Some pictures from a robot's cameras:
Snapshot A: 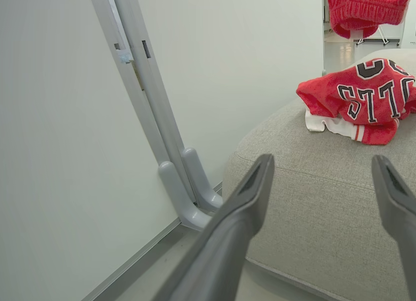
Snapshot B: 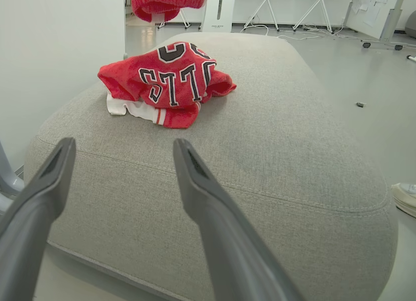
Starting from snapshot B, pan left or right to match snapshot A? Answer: left
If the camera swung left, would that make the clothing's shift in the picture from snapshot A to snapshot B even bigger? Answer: no
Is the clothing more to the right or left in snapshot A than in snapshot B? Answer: right
